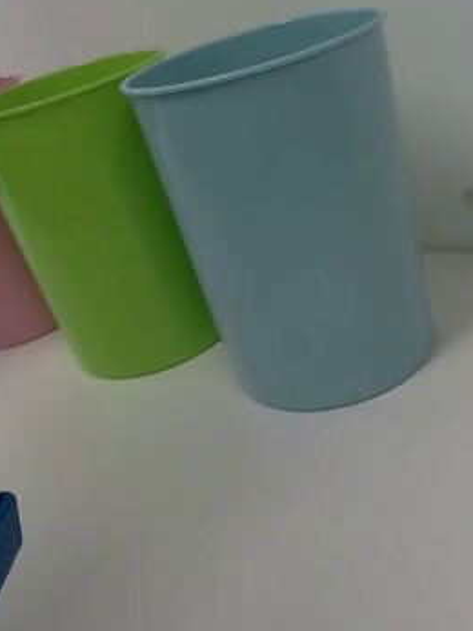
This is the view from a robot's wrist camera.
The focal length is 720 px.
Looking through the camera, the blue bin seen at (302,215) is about 15.7 inches away.
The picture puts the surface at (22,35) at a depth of 30.8 inches.
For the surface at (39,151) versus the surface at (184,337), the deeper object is the surface at (184,337).
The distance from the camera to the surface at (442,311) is 20.9 inches.
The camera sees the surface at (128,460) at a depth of 18.9 inches.
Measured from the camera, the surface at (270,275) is 16.6 inches away.
